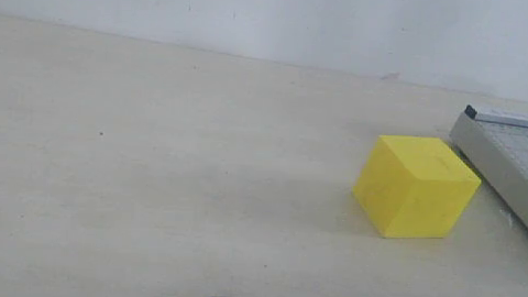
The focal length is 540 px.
**How wide is the yellow cube, so I know how far to open the claw?**
0.08 metres

